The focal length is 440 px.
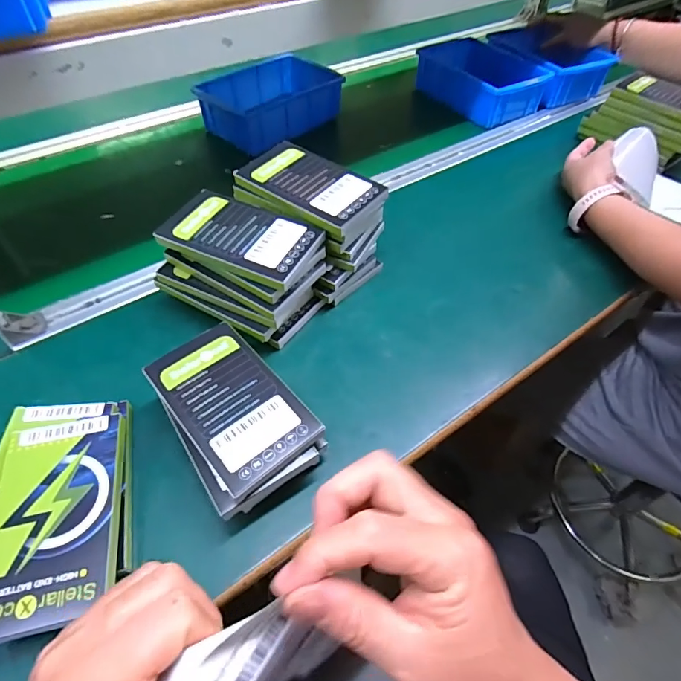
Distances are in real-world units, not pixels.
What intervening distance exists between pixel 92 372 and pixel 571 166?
23.34 inches

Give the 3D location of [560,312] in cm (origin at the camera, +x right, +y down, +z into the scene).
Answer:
(22.7, -2.9, 45.6)

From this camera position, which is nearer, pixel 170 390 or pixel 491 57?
pixel 170 390

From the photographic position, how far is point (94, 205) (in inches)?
21.25

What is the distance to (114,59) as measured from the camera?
1.149ft

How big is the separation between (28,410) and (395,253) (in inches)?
15.21

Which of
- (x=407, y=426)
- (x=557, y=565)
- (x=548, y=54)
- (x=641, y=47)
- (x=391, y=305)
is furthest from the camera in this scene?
(x=557, y=565)

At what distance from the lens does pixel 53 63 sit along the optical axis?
0.33m

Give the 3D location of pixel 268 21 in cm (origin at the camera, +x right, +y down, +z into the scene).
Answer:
(-6.5, -29.0, 40.3)

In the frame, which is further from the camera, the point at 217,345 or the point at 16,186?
the point at 16,186

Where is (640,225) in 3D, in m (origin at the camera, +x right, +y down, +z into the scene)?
(0.312, -0.119, 0.460)

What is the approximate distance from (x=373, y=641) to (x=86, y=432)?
257mm

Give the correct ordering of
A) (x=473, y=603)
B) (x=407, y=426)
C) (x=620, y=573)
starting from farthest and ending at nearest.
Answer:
(x=620, y=573) > (x=407, y=426) > (x=473, y=603)

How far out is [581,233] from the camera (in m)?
0.53

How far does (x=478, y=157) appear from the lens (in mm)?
655

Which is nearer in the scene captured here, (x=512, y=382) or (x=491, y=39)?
(x=512, y=382)

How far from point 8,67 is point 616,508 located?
1.18 m

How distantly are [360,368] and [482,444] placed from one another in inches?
27.88

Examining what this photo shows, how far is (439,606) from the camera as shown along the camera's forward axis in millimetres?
178

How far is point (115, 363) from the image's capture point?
1.356 ft

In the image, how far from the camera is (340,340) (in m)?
0.43

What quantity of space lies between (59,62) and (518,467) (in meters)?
1.02

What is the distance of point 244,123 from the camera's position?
0.60 m
